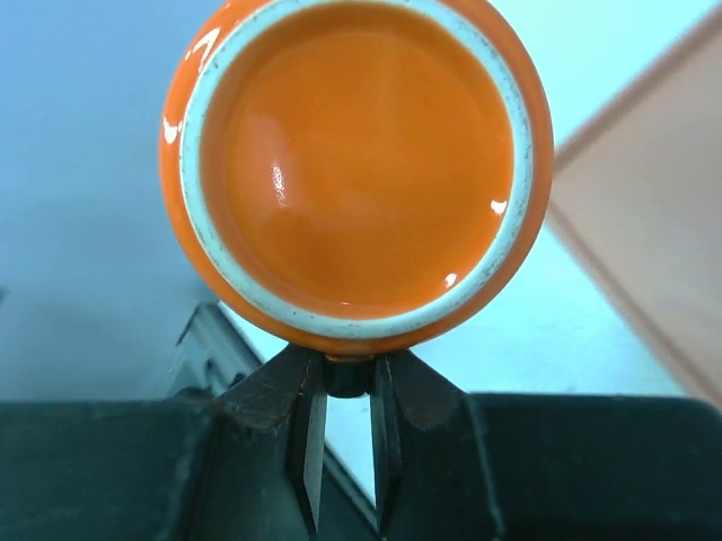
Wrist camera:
Please tell me whether point (x=107, y=42) or point (x=558, y=382) is farther from the camera. Answer: point (x=107, y=42)
Please tell me whether point (x=403, y=192) or point (x=592, y=223) is farther from the camera. Answer: point (x=592, y=223)
Please tell me whether point (x=666, y=249) or point (x=363, y=38) is farther from the camera. Answer: point (x=666, y=249)
Point (x=628, y=283) — depth (cm)? Answer: 35.8 cm
Q: distance between point (x=666, y=249) and point (x=363, y=38) (cm)? Answer: 35.2 cm
Give me the direct distance from point (x=107, y=42) to point (x=628, y=283). I need it in cm. Answer: 63.7 cm
